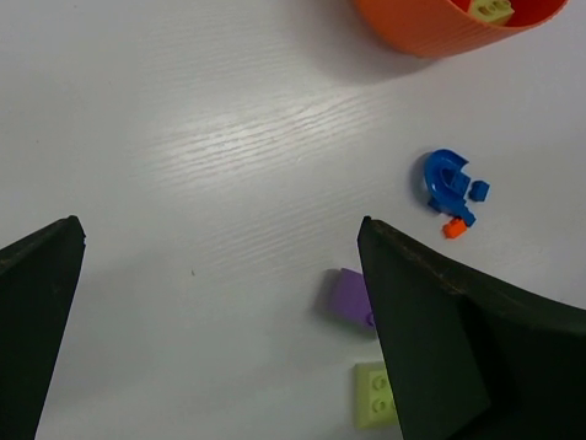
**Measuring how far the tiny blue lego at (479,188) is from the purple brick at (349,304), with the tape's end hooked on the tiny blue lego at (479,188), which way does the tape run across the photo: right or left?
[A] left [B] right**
A

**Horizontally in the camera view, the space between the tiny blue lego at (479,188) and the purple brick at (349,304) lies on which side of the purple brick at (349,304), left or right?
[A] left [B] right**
B

